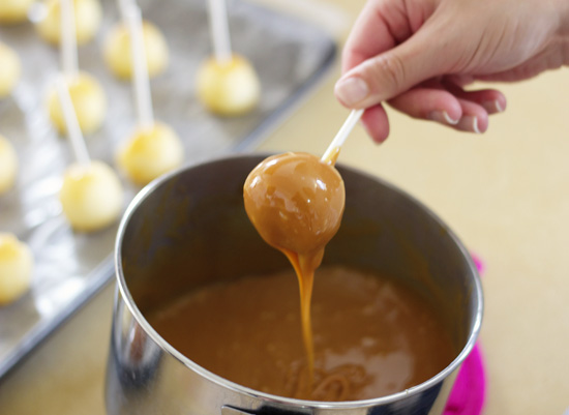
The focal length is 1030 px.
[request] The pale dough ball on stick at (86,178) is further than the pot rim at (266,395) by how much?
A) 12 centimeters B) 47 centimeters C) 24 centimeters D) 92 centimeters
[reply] C
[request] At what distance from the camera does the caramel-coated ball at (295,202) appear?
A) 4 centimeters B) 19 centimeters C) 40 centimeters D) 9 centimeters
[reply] C
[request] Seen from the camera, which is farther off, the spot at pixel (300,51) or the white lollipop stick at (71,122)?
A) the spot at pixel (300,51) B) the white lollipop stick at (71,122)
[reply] A
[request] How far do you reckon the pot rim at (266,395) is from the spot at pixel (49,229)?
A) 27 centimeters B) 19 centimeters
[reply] A
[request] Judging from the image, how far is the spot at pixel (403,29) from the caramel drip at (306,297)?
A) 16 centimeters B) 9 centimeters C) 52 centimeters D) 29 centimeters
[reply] A
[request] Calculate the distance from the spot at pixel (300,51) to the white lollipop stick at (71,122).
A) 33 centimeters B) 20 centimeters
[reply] B
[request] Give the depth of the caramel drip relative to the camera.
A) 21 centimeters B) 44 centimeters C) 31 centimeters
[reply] B
